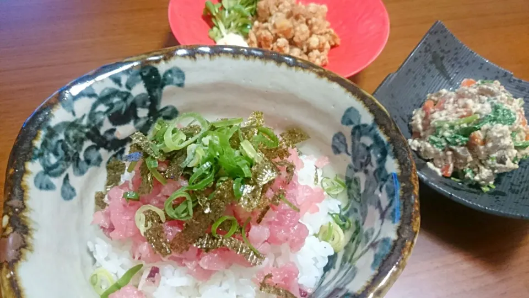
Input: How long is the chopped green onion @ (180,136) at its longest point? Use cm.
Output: Around 1.8 cm
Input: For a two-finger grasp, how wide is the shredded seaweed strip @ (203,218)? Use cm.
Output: Around 0.8 cm
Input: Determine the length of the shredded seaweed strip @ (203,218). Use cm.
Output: Around 3.4 cm
